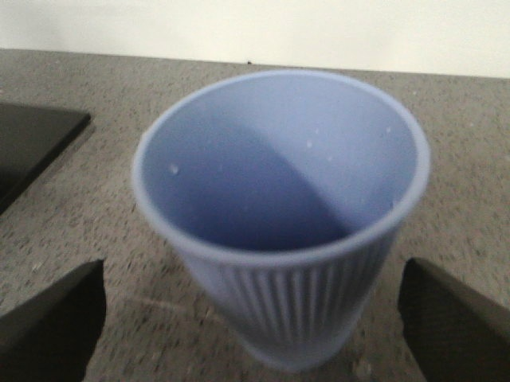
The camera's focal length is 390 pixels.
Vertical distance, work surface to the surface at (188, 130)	4 inches.
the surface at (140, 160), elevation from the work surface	4 inches.
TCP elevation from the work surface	3 inches.
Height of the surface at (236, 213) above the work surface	2 inches.
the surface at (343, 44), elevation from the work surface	1 inch.
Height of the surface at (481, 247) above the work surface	0 inches.
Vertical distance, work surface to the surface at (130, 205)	0 inches.
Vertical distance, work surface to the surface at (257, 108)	4 inches.
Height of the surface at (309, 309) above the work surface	3 inches.
